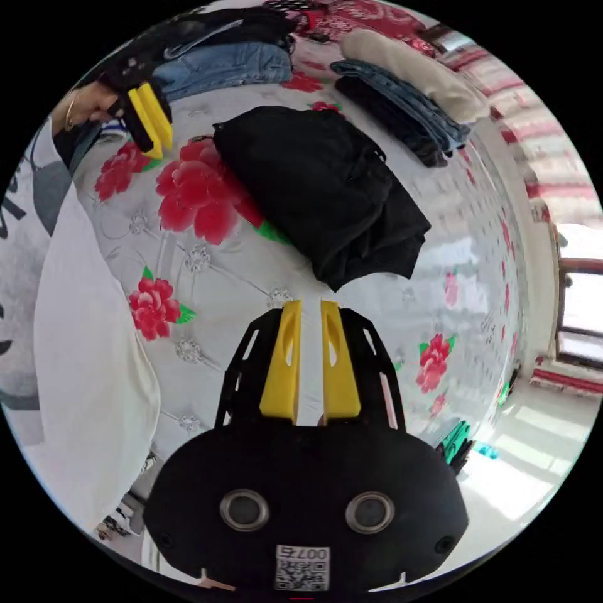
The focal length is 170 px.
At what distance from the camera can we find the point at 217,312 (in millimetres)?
185

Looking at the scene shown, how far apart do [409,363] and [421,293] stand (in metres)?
0.127

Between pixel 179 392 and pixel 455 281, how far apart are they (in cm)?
54.4

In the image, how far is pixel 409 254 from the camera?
0.243 metres

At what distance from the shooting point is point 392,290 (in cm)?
25.1

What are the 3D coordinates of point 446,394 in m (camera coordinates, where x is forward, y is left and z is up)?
(0.336, -0.388, -0.230)

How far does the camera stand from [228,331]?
18.9cm

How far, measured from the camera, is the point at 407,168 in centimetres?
25.3

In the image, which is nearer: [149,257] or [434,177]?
[149,257]

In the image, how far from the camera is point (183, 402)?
17.6 centimetres

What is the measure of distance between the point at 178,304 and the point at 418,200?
0.434 m

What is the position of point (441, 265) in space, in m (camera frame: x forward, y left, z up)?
(0.286, -0.287, 0.087)

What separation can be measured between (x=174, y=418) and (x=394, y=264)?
1.261 ft

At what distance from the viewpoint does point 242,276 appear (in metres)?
0.190

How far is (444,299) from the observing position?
0.966 feet

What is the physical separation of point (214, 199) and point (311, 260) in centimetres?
14.2

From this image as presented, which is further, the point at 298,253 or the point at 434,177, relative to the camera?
the point at 434,177

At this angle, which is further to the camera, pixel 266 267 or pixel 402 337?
pixel 402 337

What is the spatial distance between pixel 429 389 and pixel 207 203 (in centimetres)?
52.1

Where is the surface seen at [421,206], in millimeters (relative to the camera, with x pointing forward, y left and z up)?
(265, -238, 199)

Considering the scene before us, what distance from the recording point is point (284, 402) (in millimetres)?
61
